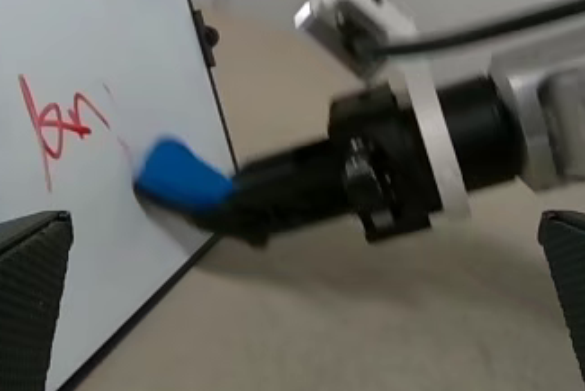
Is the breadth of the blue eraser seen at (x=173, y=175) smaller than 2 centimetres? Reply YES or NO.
NO
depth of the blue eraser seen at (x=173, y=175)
roughly 31.4 centimetres
